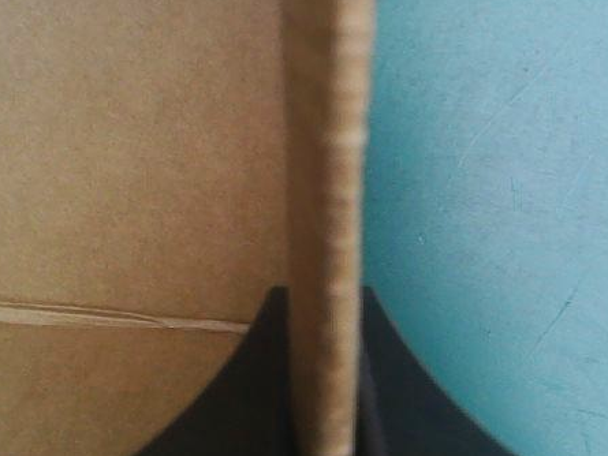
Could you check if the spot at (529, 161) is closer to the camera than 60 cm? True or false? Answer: true
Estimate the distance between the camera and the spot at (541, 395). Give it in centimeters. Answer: About 29.7 cm.
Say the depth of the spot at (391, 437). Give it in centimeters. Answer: About 7.7 cm from the camera.
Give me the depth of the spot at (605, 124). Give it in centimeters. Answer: That's 29.7 cm.
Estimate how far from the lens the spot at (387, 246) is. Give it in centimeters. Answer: Somewhere near 31.1 cm.
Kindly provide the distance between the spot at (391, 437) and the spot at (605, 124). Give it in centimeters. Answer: It's about 26.2 cm.
